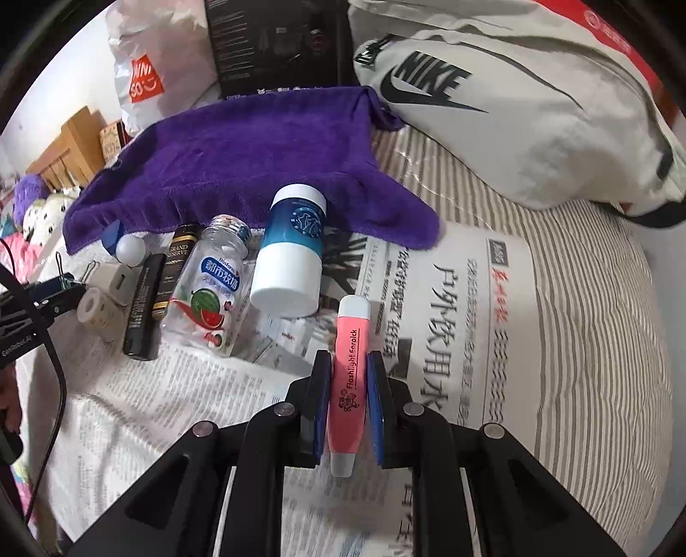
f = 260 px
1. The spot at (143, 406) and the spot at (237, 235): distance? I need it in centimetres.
12.3 cm
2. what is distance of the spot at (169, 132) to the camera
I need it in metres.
0.272 m
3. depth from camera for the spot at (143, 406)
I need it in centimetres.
11.1 cm
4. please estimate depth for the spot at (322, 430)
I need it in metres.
0.070 m
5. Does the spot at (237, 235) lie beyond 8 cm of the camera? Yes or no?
yes
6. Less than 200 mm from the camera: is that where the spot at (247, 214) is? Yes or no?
yes
